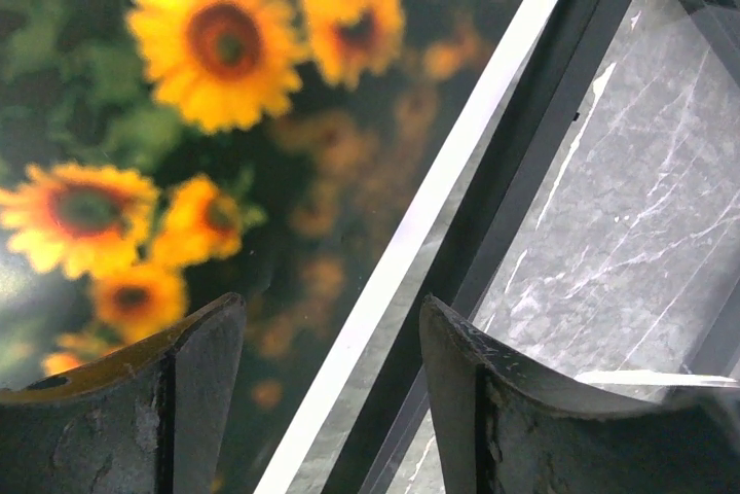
The black frame bar at [584, 23] sideways from the fingers: how far?
1: 12 centimeters to the right
2: 12 centimeters to the left
Answer: 1
Would a 20 centimeters advance of the TCP along its approach vector fall short of the black frame bar at [584, 23]?
1: No
2: Yes
Answer: 1
